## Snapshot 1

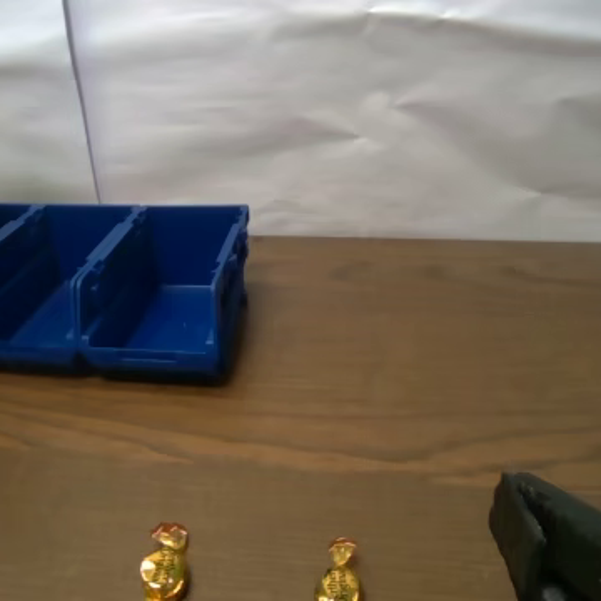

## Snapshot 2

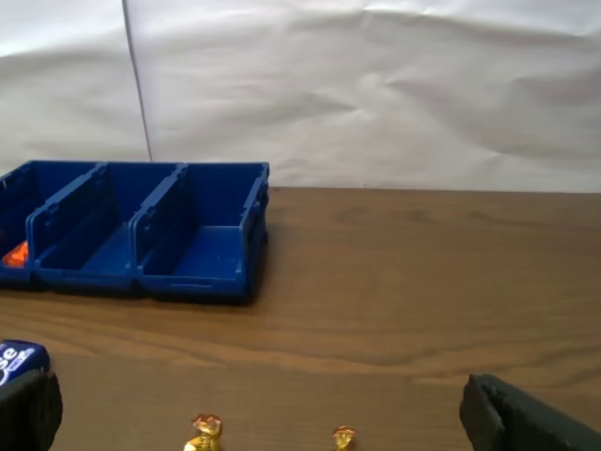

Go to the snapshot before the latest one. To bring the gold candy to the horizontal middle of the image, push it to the right.
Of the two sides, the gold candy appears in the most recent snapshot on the left.
